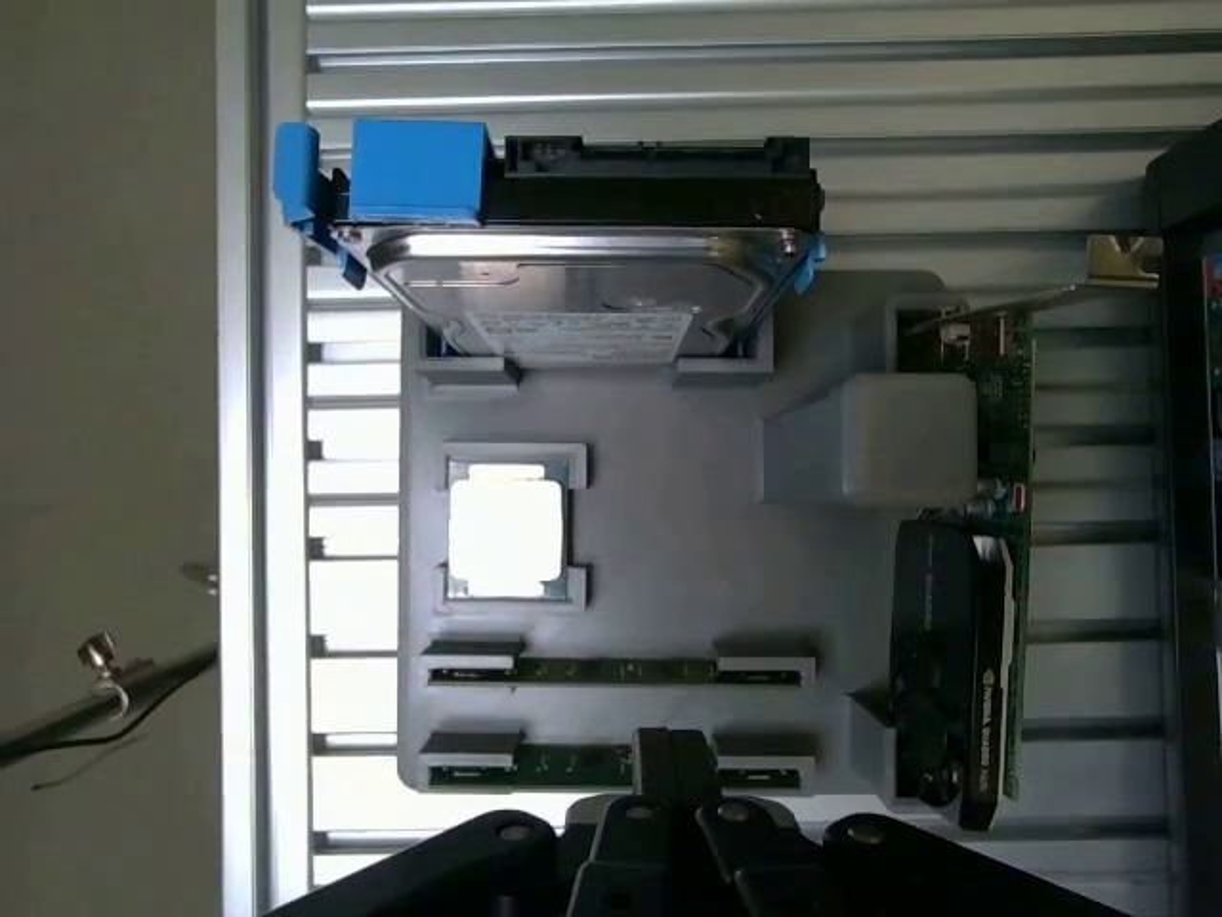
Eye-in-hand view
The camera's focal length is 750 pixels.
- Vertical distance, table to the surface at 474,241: 15.3 cm.
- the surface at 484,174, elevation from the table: 15.7 cm.
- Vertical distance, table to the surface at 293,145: 16.6 cm.
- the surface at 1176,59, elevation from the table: 0.0 cm.
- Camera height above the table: 30.4 cm.
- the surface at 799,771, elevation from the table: 2.6 cm.
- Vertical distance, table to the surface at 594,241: 15.2 cm.
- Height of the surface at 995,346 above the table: 7.6 cm.
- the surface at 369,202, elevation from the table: 16.0 cm.
